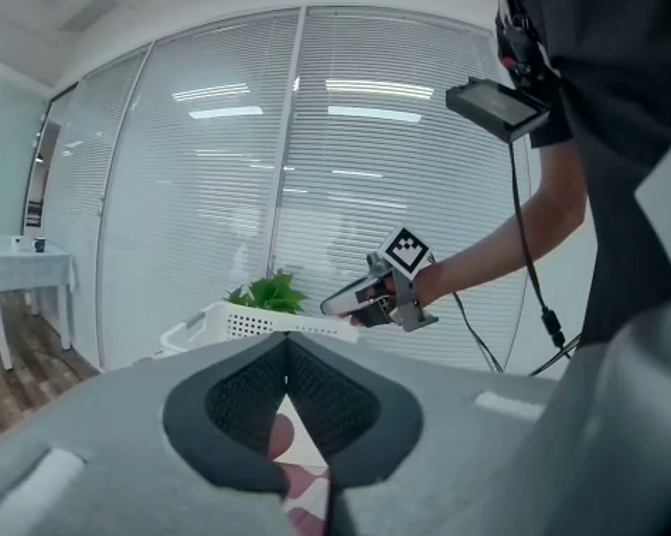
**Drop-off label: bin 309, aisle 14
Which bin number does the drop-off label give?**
The label gives bin 309.

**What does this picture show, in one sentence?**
It shows a gripper's-eye view of a room where a person holds a marker-tagged device near a white basket with green leaves, in front of glass panels with blinds.

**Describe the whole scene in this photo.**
A gripper with dark jaws fills the foreground, and beyond it a white plastic basket has green leaves showing above it. On the right, a person in dark clothing holds a device with a black-and-white square marker on it. Behind them is a wall of glass panels with blinds, and a table stands at the far left.

**What is the depth value of the basket at column 242, row 324? In inches, please. Tell me briefly.**
Roughly 20.5 inches from the viewpoint.

**So how far away from us is the spot at pixel column 445, row 54 in this picture? In inches, please. Answer in a sentence.**
It's 29.0 inches away.

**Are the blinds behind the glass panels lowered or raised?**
The blinds are lowered, covering the glass panels.

